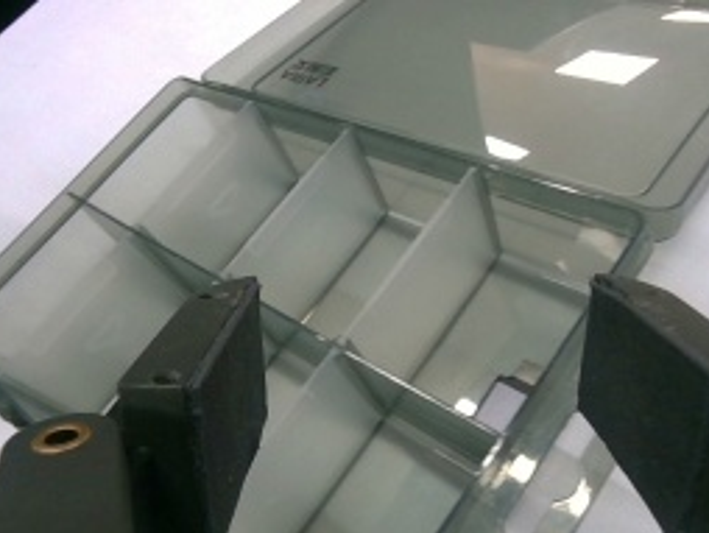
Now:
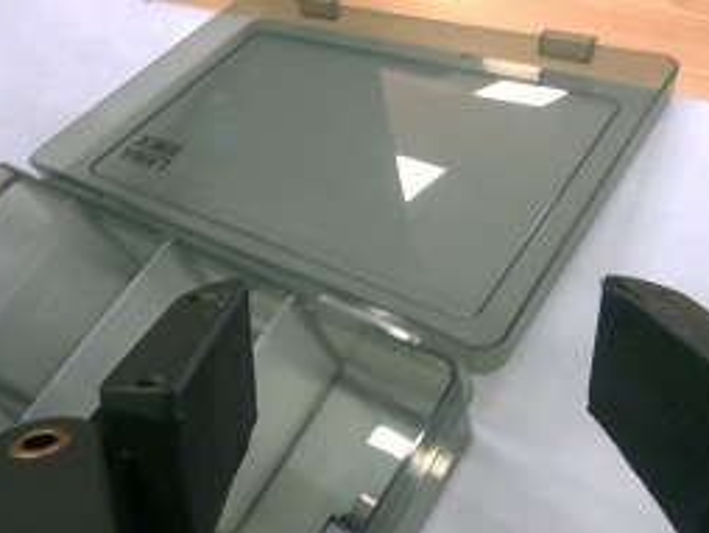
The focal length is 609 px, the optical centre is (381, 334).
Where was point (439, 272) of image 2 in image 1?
[593, 171]
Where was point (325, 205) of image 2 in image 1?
[475, 117]
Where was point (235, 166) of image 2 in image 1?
[385, 86]
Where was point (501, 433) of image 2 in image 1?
hidden
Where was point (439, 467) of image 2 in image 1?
hidden
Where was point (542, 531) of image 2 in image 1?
out of view
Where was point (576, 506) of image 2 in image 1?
out of view
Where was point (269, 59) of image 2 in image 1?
out of view
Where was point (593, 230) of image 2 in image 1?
out of view
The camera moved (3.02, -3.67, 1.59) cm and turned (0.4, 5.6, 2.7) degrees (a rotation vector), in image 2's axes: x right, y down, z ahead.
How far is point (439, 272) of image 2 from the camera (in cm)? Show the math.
Match in image 1: (593, 171)
Lens distortion: small
Corrected for the turn = (593, 171) rotated by (-0.4, -5.6, -2.7) degrees = (520, 172)
Disparity in y = 172 - 272 = -100 px
Pixels from centre = 172 - 334 = -162 px
Depth = (focal length * move down - pixels from centre * move ahead) / disparity = (609 * (-3.67) - (-162) * 1.59) / (-100) = (-2235.03 - (-257.58)) / (-100) = -1977.45 / (-100) = 19.8 cm
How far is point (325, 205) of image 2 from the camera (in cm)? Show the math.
Match in image 1: (475, 117)
Lens distortion: small
Corrected for the turn = (475, 117) rotated by (-0.4, -5.6, -2.7) degrees = (405, 121)
Disparity in y = 121 - 205 = -84 px
Pixels from centre = 121 - 334 = -213 px
Depth = (focal length * move down - pixels from centre * move ahead) / disparity = (609 * (-3.67) - (-213) * 1.59) / (-84) = (-2235.03 - (-338.67)) / (-84) = -1896.36 / (-84) = 22.6 cm
